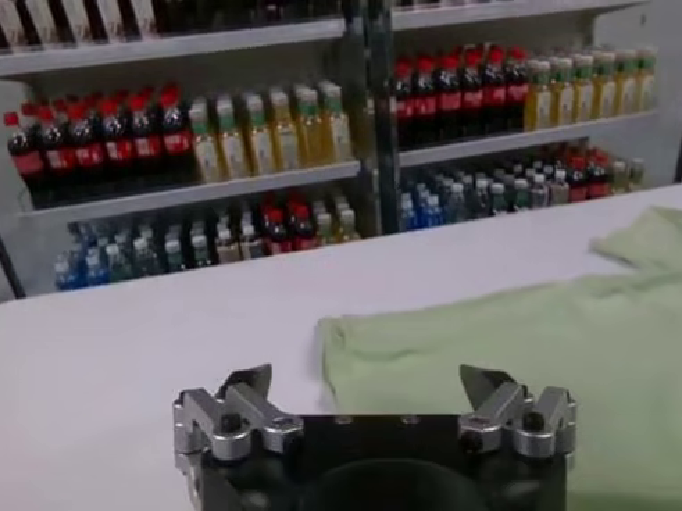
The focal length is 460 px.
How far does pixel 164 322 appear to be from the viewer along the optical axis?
466mm

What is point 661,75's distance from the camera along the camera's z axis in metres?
1.404

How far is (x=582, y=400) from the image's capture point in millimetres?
324

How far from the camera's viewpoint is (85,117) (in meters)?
1.126

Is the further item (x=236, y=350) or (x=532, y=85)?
(x=532, y=85)

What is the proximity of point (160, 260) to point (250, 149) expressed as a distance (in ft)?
1.333

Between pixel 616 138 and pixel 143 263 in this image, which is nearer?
pixel 143 263

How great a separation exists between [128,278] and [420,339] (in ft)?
3.500

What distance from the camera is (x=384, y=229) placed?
1.259m

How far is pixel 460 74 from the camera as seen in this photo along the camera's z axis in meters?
1.301

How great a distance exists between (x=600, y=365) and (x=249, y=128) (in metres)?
1.061

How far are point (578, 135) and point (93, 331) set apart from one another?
1410 mm

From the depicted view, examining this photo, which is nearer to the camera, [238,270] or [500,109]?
[238,270]

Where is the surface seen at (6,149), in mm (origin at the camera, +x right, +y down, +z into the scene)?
(-834, -264, 1133)

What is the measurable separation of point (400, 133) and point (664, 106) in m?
0.850

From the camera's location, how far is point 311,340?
41.9 centimetres

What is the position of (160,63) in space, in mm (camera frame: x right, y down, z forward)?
(-526, -559, 1335)

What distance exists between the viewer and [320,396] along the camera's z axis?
0.353 metres

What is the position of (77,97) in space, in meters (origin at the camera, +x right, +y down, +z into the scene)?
(-0.771, -0.460, 1.334)

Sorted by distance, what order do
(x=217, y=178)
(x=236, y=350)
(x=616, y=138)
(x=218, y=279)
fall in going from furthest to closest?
(x=616, y=138) > (x=217, y=178) > (x=218, y=279) > (x=236, y=350)

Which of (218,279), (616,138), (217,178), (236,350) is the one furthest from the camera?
(616,138)

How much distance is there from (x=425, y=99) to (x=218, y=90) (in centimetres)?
60.6

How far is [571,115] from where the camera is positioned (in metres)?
1.392
